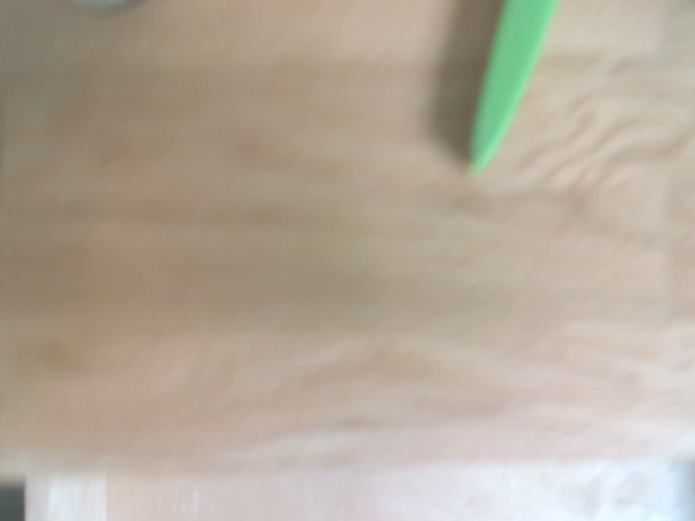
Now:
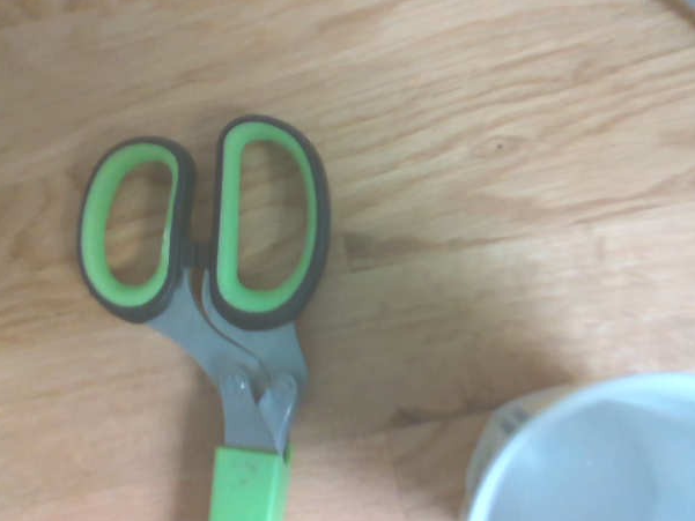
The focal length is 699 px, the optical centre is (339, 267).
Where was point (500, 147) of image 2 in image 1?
out of view
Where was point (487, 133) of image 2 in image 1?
out of view
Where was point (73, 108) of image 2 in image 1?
out of view
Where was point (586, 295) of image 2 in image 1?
out of view
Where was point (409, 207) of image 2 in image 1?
out of view
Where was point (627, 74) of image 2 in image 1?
out of view
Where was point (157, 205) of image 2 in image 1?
out of view
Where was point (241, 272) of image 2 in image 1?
out of view
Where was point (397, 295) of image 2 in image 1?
out of view
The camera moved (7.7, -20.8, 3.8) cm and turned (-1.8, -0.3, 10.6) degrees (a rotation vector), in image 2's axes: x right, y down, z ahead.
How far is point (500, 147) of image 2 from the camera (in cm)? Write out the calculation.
Match in image 1: out of view, so can't triangulate
Depth by eye ≈ 21.7 cm
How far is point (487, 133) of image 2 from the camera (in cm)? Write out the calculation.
Match in image 1: out of view, so can't triangulate
Depth by eye ≈ 21.7 cm
